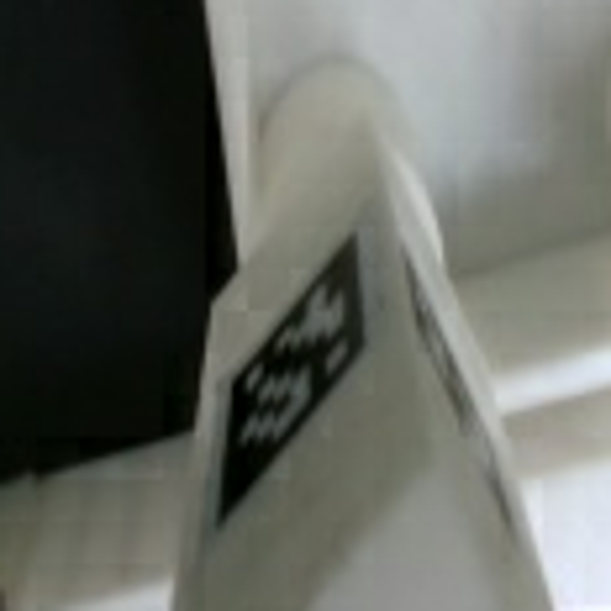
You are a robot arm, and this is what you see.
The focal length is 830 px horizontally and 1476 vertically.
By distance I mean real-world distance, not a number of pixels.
distance between pixel (297,466) and pixel (360,34) - 7.8cm
camera depth of pixel (360,34) - 15.1cm
pixel (260,566) distance from viewpoint - 7.8cm
estimated depth of pixel (34,350) - 16.4cm
pixel (260,566) distance from pixel (260,139) - 7.6cm
pixel (260,139) camera distance - 14.8cm
pixel (265,113) depth estimate - 15.3cm
